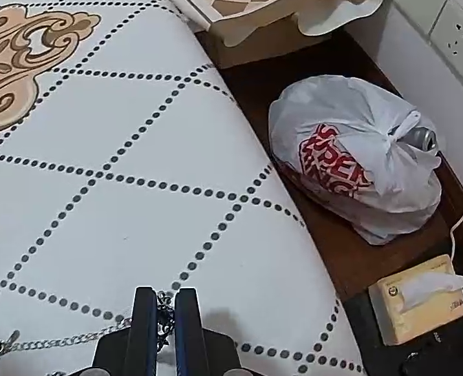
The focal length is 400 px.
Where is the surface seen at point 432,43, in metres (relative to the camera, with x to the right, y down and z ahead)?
(0.317, -0.219, 0.532)

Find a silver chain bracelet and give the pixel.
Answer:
[38, 351]

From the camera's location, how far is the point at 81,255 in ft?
0.500

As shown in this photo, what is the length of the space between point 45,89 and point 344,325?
18.3cm

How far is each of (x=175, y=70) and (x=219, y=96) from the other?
0.092 feet

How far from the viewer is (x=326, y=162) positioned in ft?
1.632

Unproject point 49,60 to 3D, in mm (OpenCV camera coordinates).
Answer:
(-100, -73, 200)

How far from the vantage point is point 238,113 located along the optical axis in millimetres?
189

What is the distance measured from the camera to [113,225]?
15.9 centimetres

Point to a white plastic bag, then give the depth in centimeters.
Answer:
[359,157], 48.2 centimeters

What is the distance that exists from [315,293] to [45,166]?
0.131 metres

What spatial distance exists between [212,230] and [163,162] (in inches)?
1.49

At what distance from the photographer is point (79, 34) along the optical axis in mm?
208

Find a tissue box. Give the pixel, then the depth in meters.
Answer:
[417,299], 0.499 meters

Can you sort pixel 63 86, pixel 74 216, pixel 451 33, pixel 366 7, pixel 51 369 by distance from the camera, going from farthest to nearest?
1. pixel 366 7
2. pixel 451 33
3. pixel 63 86
4. pixel 74 216
5. pixel 51 369

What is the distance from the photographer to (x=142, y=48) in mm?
202

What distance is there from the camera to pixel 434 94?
57.7 centimetres

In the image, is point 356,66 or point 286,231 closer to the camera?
point 286,231

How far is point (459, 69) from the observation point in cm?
49.9

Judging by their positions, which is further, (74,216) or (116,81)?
(116,81)
